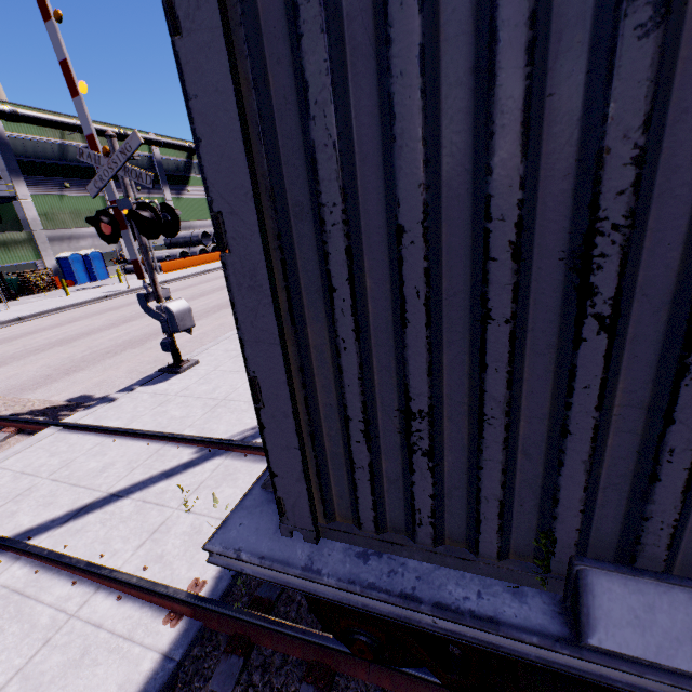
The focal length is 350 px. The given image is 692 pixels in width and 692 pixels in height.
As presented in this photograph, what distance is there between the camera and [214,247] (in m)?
43.3

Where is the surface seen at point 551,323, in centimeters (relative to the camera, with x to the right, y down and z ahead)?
(69, -7, 115)

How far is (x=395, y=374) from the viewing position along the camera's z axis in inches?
55.9

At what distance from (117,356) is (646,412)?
13.0m

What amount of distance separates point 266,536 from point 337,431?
838 millimetres

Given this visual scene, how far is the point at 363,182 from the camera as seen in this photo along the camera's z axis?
3.91 feet

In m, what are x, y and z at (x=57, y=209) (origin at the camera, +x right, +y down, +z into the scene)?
(-26.81, -12.72, 32.19)

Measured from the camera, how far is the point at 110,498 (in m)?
4.52

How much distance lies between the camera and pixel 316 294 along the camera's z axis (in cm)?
141

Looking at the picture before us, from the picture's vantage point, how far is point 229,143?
1.22m

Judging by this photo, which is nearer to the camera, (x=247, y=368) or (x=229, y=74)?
(x=229, y=74)

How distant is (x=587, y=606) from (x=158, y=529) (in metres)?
4.20

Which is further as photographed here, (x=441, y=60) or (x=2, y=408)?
(x=2, y=408)

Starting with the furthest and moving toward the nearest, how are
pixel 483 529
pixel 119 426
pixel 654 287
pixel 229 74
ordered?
pixel 119 426 > pixel 483 529 > pixel 229 74 > pixel 654 287

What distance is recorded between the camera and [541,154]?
1002mm

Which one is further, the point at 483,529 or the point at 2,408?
the point at 2,408

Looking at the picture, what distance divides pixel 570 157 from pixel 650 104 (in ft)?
0.61

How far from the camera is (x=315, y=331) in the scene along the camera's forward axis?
1475mm

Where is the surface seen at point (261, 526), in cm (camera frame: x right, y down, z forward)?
(-49, 105, 201)

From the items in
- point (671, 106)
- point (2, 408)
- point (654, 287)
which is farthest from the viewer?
point (2, 408)

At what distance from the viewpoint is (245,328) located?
4.89ft

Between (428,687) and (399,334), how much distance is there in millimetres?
2585

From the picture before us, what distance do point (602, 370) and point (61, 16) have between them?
10.2 m
